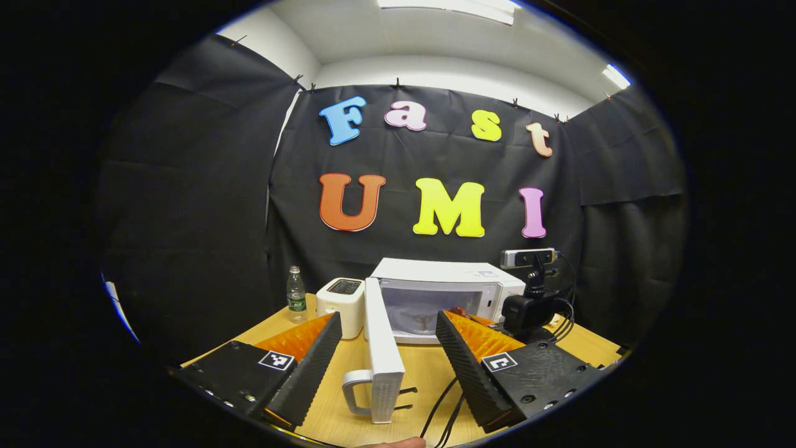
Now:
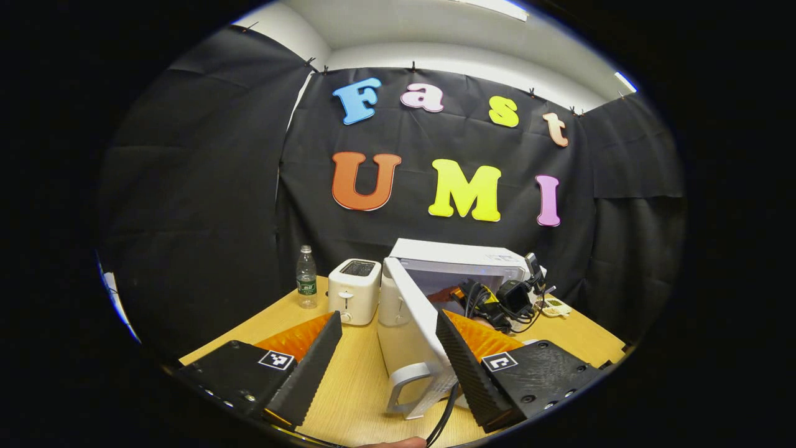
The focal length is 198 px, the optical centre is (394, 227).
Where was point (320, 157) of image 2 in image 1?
[308, 178]
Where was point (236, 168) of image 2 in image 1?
[227, 189]
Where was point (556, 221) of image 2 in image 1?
[541, 233]
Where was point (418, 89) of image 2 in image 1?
[402, 107]
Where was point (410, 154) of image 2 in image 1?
[394, 173]
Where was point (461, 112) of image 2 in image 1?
[443, 129]
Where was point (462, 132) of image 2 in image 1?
[445, 150]
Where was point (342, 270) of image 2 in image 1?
[329, 288]
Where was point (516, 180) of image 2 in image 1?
[500, 195]
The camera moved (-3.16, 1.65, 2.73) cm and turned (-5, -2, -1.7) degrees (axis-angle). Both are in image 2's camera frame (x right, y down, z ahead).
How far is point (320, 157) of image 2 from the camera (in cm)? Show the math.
In image 1: (308, 178)
Lens distortion: too large to triangulate
Estimated depth ≈ 83.3 cm
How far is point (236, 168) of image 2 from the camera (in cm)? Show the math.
In image 1: (227, 189)
Lens distortion: too large to triangulate
Estimated depth ≈ 56.6 cm
